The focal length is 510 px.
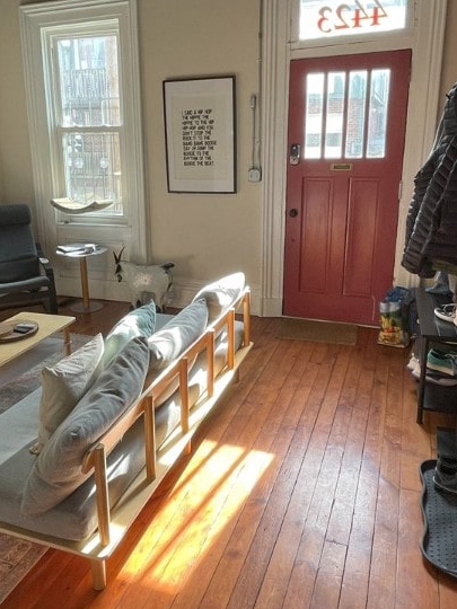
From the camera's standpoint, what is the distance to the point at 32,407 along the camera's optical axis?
2.19 m

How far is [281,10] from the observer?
369 centimetres

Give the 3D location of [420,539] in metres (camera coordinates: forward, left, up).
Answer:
(2.04, -0.73, -0.90)

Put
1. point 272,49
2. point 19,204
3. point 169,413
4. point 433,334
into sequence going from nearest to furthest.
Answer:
1. point 169,413
2. point 433,334
3. point 272,49
4. point 19,204

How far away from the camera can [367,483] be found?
7.74ft

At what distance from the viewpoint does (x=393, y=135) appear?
368cm

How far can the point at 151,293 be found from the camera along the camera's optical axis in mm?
4361

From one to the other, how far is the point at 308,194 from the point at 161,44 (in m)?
1.75

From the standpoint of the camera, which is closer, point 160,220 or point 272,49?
point 272,49

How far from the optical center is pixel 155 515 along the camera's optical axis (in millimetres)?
2142

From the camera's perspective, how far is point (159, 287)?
168 inches

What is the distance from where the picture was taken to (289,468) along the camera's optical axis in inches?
96.9

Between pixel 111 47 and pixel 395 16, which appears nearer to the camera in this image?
pixel 395 16

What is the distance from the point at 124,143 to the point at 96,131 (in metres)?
0.34

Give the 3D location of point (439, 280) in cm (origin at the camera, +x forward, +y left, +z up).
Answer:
(342, -139, 17)

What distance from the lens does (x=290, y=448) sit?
2.62 metres

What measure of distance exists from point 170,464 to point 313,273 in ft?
8.09

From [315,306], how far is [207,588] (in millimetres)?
2756

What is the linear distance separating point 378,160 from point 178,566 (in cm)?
304

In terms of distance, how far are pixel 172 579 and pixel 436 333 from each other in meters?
1.73

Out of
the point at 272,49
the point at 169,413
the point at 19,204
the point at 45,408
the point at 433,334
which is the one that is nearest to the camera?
the point at 45,408

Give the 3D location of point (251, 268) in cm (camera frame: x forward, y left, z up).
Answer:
(436, -19, 31)
